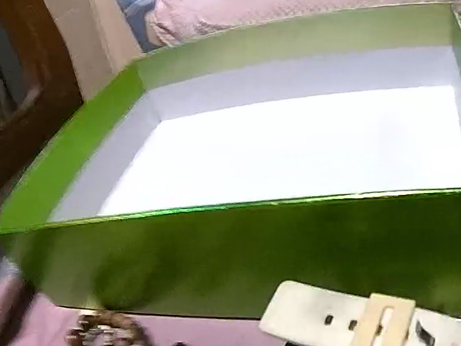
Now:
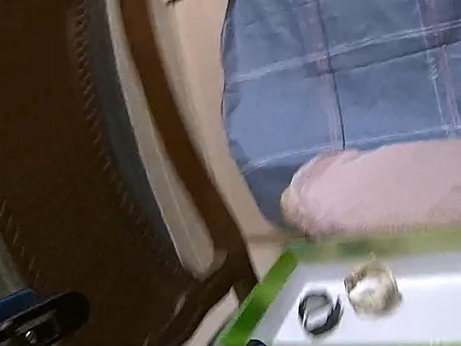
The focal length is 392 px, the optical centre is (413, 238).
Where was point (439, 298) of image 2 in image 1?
[367, 121]
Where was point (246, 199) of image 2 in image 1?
[138, 55]
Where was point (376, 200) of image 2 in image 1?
out of view
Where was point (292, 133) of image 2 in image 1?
out of view
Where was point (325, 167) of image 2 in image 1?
out of view
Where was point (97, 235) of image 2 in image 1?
out of view
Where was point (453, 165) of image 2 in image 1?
out of view
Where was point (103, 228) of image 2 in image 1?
out of view
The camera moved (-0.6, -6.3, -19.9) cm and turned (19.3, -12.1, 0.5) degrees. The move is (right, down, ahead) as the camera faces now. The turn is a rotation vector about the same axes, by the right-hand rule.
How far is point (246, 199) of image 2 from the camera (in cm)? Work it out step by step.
Match in image 1: (138, 55)
Lens distortion: too large to triangulate
Depth ≈ 143.3 cm
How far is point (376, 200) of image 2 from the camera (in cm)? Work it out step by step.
Match in image 1: out of view, so can't triangulate
Depth ≈ 58.4 cm
